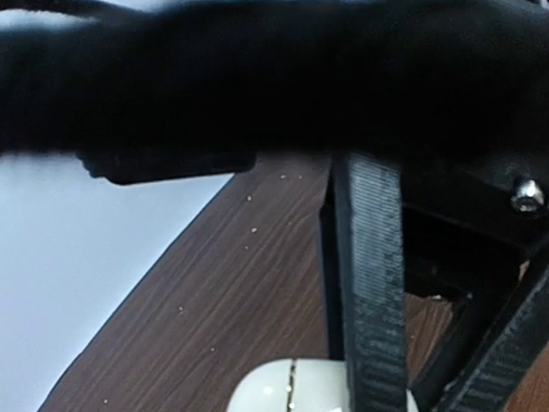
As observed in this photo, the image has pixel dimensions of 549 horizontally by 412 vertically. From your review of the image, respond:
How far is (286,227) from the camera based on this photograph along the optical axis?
0.512 metres

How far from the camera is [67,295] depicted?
55.2 cm

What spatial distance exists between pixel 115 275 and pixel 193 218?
162 mm

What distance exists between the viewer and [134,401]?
0.403 m

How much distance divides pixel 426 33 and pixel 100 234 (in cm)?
59.2

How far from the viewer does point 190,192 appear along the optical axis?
0.695 m

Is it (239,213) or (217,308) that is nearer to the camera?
(217,308)

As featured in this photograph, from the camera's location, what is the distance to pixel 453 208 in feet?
0.262

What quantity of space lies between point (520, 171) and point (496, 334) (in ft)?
0.107

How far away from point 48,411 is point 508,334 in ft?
1.905

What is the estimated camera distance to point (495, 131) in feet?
0.244

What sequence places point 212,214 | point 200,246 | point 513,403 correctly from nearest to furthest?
point 513,403 < point 200,246 < point 212,214

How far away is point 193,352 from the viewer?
41.8 centimetres

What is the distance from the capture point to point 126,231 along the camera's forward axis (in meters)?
0.618

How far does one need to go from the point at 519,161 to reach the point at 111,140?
10.1 centimetres

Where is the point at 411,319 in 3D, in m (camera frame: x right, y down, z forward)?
(0.108, 0.089, 0.315)

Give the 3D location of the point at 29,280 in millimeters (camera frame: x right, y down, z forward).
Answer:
(-341, 94, 516)

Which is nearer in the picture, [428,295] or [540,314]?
[540,314]

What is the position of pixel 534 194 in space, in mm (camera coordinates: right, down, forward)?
(51, -3, 72)

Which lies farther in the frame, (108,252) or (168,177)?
(108,252)

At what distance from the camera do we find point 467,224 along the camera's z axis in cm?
8.1

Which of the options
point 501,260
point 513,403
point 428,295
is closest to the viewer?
point 501,260
